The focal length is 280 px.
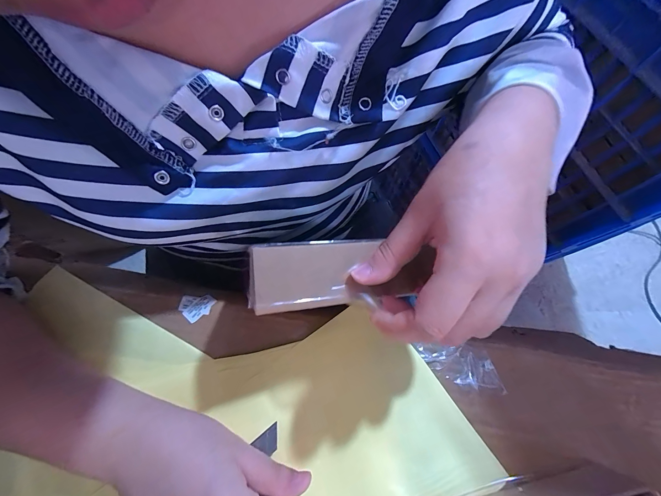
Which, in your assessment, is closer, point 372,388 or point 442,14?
point 442,14

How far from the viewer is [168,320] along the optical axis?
26.5 cm

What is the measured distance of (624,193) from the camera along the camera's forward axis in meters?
0.403

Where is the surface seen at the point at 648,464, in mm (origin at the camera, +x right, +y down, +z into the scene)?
(274, 186, 241)

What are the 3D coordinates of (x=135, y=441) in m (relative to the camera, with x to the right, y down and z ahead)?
(-0.131, 0.129, 0.187)

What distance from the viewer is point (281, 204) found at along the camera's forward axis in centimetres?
21.9

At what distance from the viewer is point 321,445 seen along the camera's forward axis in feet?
0.748

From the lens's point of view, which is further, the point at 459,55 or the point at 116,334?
the point at 116,334

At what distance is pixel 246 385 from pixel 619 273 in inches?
60.47

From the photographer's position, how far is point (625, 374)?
0.273 meters

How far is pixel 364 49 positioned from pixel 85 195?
206 mm

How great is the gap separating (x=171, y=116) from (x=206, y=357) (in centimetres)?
19.9

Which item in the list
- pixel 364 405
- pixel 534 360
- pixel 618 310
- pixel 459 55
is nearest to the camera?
pixel 459 55

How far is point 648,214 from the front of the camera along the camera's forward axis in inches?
15.13

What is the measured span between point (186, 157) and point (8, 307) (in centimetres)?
21.6

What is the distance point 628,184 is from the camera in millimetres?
395

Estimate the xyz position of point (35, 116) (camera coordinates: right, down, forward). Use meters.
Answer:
(-0.166, -0.074, 0.157)

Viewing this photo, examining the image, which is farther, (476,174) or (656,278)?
(656,278)

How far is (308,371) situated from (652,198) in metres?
0.499

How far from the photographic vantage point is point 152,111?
171 millimetres

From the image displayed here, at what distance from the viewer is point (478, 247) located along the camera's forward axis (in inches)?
5.40

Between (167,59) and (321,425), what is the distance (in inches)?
11.09

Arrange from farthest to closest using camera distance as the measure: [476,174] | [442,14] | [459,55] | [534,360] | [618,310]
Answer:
1. [618,310]
2. [534,360]
3. [459,55]
4. [442,14]
5. [476,174]
